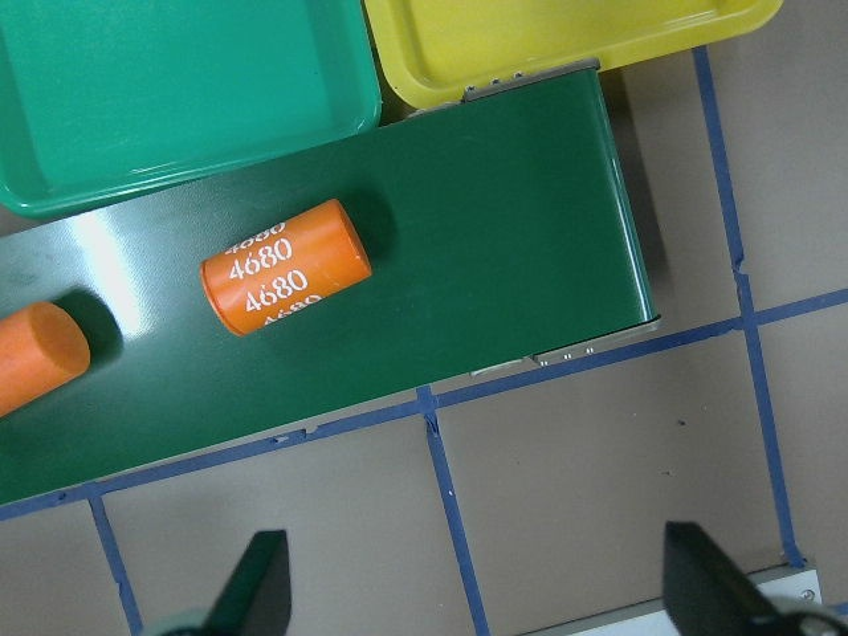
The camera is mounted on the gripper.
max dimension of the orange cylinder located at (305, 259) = 0.085 m
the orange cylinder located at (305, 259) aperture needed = 0.046 m
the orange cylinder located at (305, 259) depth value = 0.322 m
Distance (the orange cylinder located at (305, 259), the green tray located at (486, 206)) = 0.108 m
